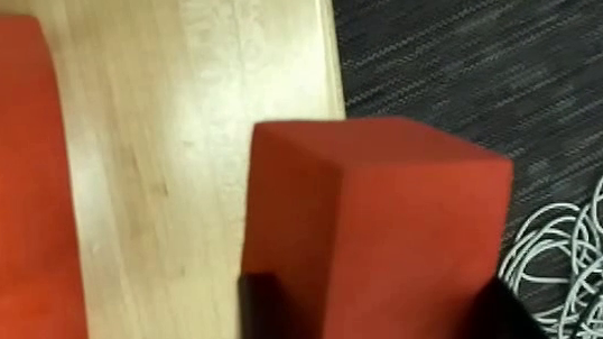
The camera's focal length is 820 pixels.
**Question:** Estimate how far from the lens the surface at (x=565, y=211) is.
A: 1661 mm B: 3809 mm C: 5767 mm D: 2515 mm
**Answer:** A

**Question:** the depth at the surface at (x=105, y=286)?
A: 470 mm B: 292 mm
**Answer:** B

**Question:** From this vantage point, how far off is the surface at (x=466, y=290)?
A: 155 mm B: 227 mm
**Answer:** A

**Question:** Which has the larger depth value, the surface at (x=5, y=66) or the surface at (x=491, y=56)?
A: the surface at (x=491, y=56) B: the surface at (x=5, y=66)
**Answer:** A

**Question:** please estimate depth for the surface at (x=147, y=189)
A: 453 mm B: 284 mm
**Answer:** B

